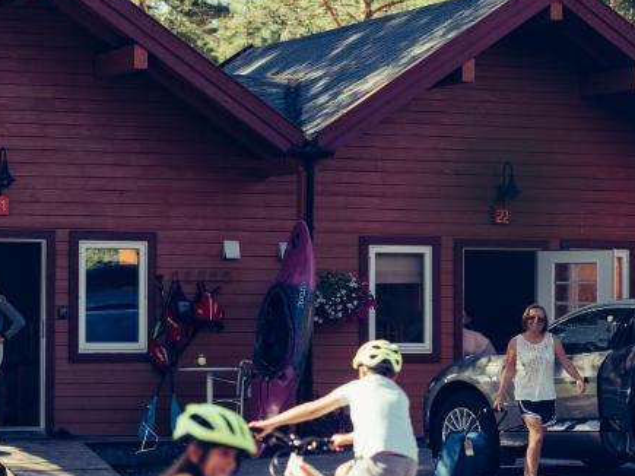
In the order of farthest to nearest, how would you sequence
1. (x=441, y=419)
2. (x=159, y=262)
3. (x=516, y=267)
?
(x=516, y=267)
(x=159, y=262)
(x=441, y=419)

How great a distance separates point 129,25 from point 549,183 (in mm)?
5749

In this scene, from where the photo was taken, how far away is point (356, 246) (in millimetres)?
22090

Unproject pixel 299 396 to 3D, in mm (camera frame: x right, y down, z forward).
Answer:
(-197, 1779, 21667)

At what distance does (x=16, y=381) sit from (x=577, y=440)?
317 inches

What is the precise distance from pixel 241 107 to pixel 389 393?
1107 cm

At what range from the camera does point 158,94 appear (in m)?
21.4

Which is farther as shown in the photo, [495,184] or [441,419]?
[495,184]

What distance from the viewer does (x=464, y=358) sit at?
1792cm

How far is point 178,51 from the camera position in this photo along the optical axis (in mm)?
20446

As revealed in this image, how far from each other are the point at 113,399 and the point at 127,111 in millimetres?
3155

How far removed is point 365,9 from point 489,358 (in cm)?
3523

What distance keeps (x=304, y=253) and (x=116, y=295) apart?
2.20m

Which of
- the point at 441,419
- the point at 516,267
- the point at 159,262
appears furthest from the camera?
the point at 516,267

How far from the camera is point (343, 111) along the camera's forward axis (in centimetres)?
2082

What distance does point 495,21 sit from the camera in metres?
21.4

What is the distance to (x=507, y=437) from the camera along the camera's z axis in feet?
57.2

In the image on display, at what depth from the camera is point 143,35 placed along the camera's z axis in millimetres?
20278

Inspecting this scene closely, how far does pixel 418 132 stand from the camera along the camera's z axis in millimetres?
22418

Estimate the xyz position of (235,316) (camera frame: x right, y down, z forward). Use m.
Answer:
(-0.92, 0.88, 21.69)

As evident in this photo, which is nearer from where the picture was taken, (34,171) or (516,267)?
(34,171)

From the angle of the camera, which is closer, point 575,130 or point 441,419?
point 441,419

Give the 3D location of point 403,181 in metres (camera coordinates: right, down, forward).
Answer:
(1.00, -0.65, 22.34)
